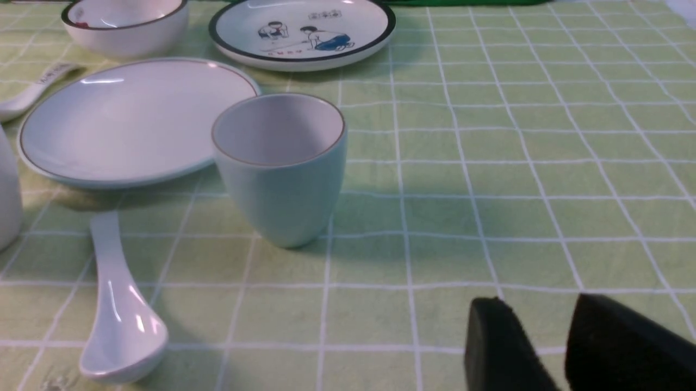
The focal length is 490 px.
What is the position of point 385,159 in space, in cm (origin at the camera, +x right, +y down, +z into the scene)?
(2.1, -3.4, 37.4)

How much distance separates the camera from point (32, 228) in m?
0.322

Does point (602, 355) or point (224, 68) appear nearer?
point (602, 355)

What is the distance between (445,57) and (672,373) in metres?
0.452

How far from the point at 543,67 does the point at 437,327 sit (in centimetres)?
32.5

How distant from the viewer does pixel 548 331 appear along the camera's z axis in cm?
26.1

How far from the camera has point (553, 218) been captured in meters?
0.325

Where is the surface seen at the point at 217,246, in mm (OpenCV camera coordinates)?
(-87, 26, 308)

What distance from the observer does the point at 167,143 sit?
0.383m

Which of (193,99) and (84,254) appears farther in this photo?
(193,99)

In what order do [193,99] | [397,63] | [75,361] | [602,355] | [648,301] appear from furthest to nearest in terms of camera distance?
[397,63], [193,99], [648,301], [75,361], [602,355]

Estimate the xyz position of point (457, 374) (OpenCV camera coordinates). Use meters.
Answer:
(0.049, 0.084, 0.244)

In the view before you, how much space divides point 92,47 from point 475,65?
35.6cm

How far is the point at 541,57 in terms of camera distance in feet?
1.630

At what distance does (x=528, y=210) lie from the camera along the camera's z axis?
33.1 cm

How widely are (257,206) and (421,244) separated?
105 millimetres

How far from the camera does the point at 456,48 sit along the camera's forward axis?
0.513 metres

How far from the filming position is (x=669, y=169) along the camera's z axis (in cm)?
36.2

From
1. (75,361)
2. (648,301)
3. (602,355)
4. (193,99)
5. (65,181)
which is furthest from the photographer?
(193,99)

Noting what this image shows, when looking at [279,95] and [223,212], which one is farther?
[223,212]

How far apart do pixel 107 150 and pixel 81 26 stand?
0.451ft

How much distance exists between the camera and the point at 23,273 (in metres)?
0.293

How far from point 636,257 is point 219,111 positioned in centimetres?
32.6
